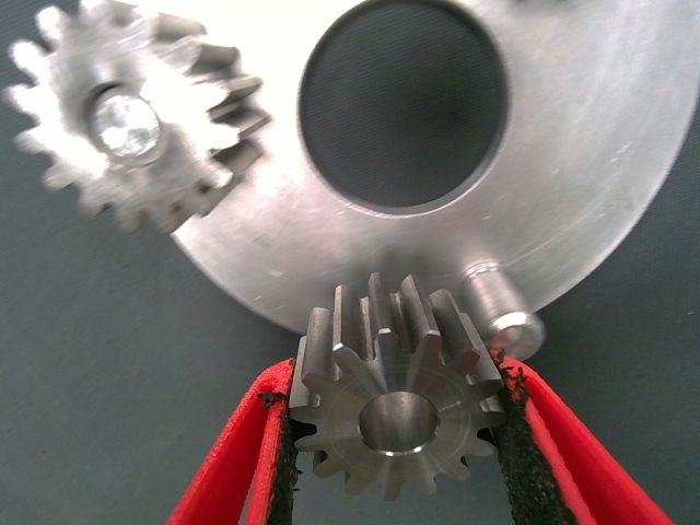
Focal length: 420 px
Prompt: Which is nearest the camera out of the spot at pixel 672,370 and the spot at pixel 548,428?
Response: spot at pixel 548,428

Prompt: How far is the spot at pixel 212,253 beyond the spot at pixel 197,74 as seen from the camera? [centimeters]
Response: 4

Prompt: Tell me the distance from the viewpoint to the spot at pixel 408,333. [centimeters]
Response: 8

Prompt: The spot at pixel 672,370 from the spot at pixel 197,74, distance? [centimeters]
Response: 17

Prompt: What's the range from the camera to the spot at pixel 614,129? [centimeters]
Response: 10

Prompt: What's the camera's distance to the spot at pixel 273,442? [centimeters]
Response: 7

